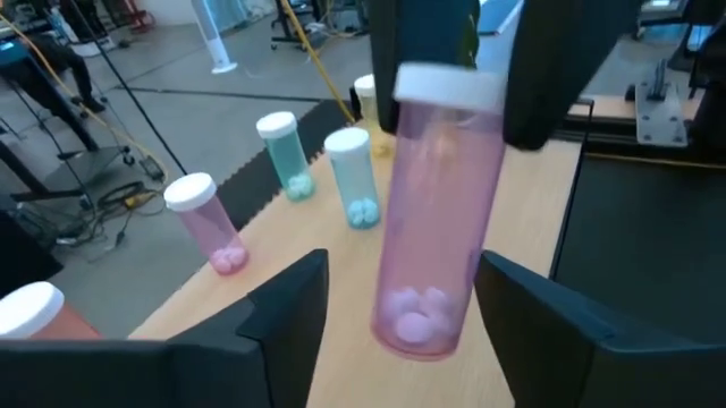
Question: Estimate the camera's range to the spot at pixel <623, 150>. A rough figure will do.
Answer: 47cm.

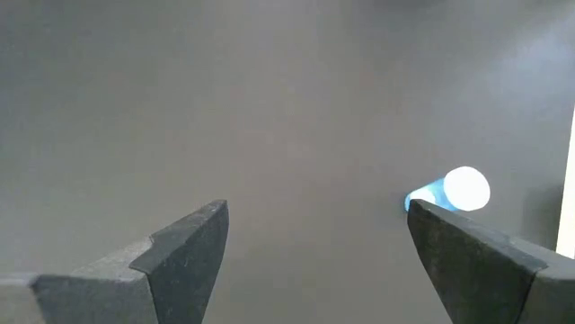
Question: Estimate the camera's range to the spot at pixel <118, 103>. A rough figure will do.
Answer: 23cm.

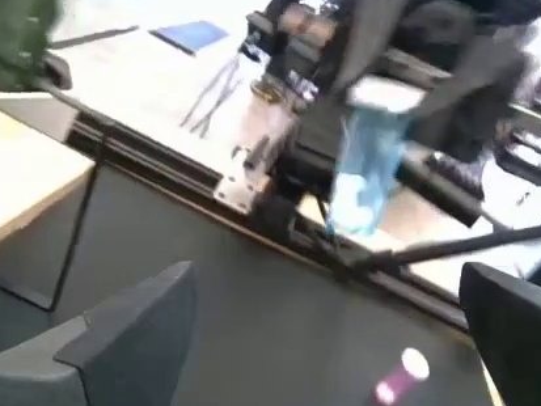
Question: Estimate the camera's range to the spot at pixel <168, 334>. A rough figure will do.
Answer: 9cm.

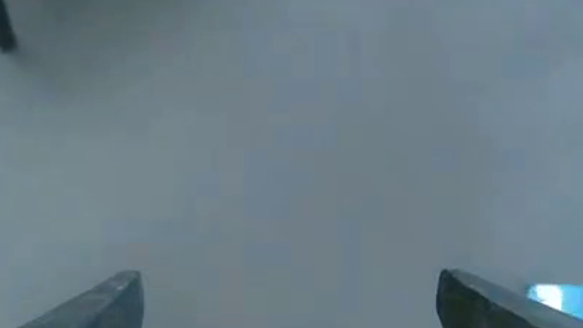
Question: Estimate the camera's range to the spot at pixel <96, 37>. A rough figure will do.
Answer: 28cm.

